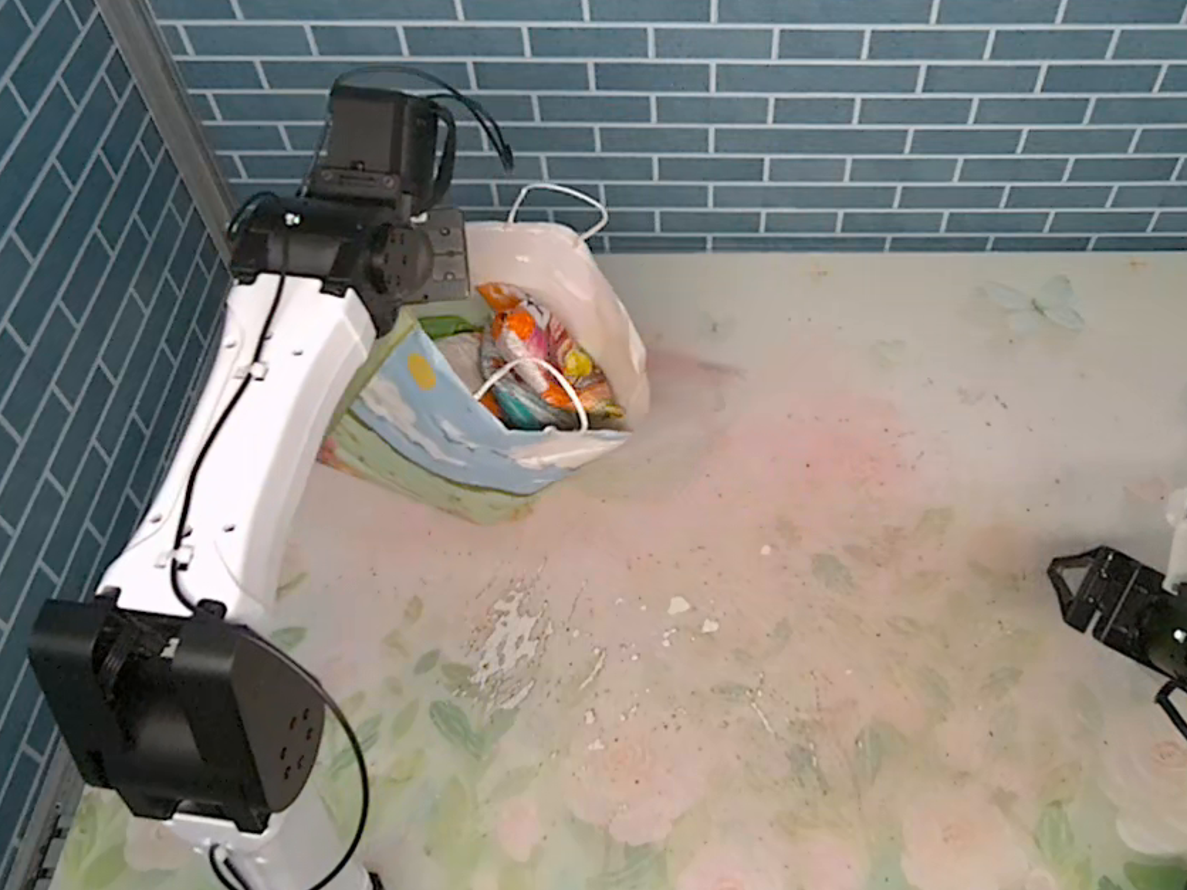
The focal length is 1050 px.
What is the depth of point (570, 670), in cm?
91.9
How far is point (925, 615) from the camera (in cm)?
95.1
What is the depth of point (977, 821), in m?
0.838
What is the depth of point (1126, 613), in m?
0.761
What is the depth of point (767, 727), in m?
0.889
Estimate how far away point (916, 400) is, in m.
1.117
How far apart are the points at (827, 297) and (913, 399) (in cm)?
19.0
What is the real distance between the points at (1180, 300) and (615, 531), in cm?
71.7
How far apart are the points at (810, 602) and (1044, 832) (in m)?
0.265
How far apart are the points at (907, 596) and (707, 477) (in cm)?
22.5
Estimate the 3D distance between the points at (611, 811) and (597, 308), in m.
0.415
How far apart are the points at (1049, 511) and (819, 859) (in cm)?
40.7
